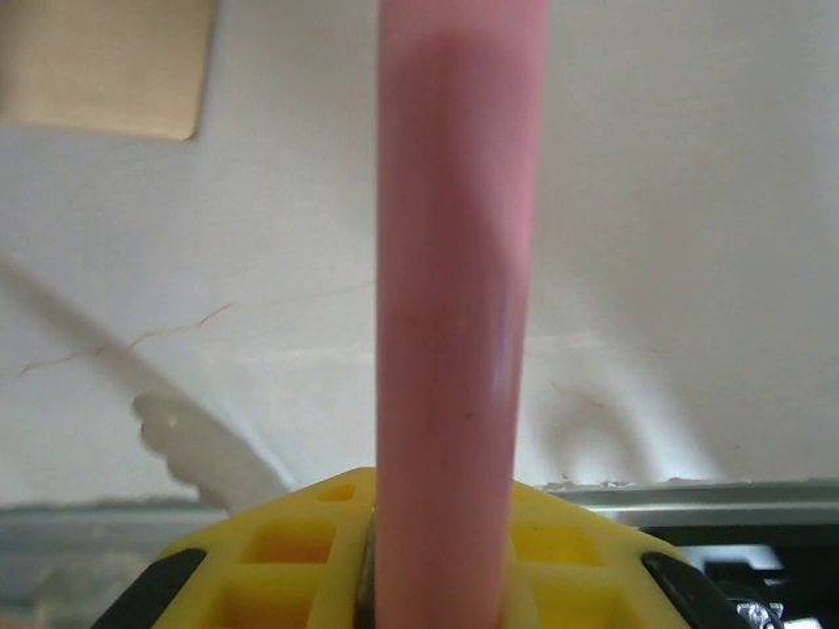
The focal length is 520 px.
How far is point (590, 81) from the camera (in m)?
0.16
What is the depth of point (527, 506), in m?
0.08
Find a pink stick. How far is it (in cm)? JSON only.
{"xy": [462, 62], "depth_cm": 4.4}
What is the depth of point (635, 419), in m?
0.19
